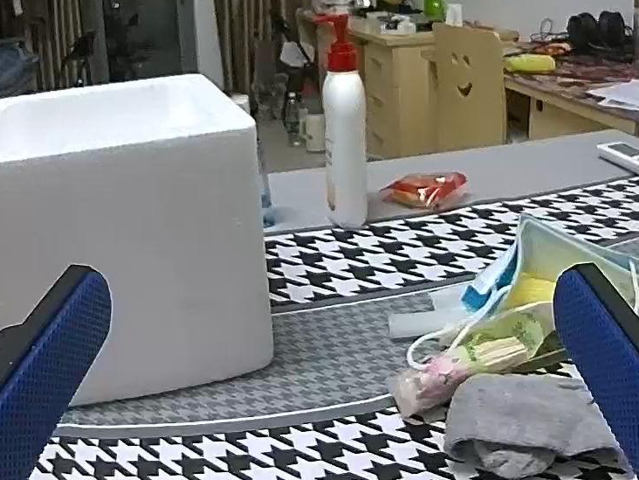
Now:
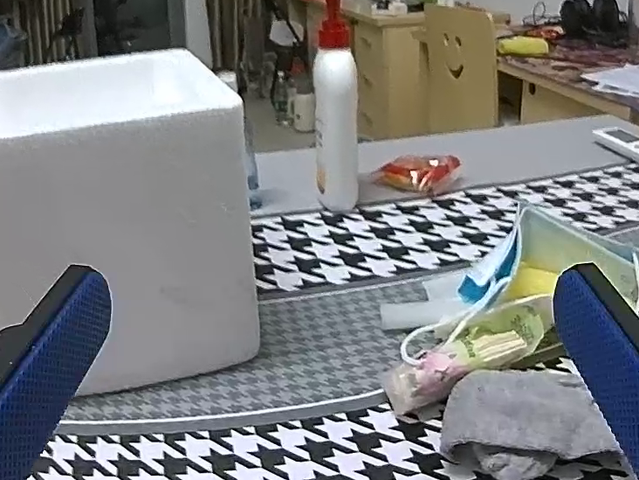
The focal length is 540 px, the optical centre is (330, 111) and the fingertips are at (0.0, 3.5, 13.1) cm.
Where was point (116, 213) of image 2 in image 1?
[136, 229]
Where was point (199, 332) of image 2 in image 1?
[216, 343]
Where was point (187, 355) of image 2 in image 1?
[202, 364]
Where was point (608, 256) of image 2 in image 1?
[608, 265]
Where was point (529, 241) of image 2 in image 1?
[530, 252]
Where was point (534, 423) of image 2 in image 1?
[533, 422]
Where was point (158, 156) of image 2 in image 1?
[174, 175]
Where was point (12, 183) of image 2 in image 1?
[38, 200]
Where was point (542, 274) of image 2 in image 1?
[542, 283]
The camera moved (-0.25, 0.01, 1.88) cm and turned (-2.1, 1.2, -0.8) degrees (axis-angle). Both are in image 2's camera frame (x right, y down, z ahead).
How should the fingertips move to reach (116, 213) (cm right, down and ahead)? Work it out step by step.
Same point in image 1: (136, 229)
Lens distortion: too large to triangulate
Estimated depth ≈ 23.9 cm
Right of the camera ≈ -10.1 cm
Down from the camera ≈ 4.8 cm
Offset = (right, down, depth) − fingertips = (-10.1, 4.8, 23.9) − (0.0, 3.5, 13.1) = (-10.1, 1.3, 10.8) cm
Between the fingers? no
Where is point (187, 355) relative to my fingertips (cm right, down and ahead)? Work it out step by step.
Same point in image 1: (202, 364)
Lens distortion: too large to triangulate
Estimated depth ≈ 27.5 cm
Right of the camera ≈ -8.1 cm
Down from the camera ≈ 13.7 cm
Offset = (right, down, depth) − fingertips = (-8.1, 13.7, 27.5) − (0.0, 3.5, 13.1) = (-8.1, 10.2, 14.4) cm
Between the fingers? no
